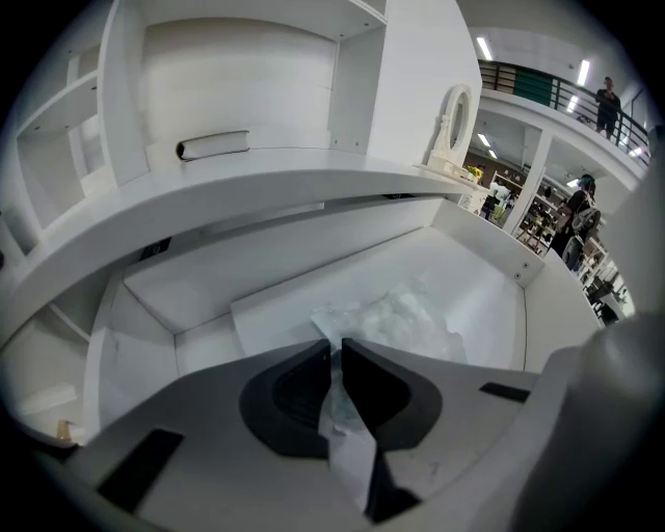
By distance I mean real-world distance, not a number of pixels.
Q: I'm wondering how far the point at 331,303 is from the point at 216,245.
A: 10.9 centimetres
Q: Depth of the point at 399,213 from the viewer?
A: 23.5 centimetres
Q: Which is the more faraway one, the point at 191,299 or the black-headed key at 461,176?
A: I can't answer that: there isn't a black-headed key in the photo.
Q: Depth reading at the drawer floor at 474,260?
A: 25.5 centimetres
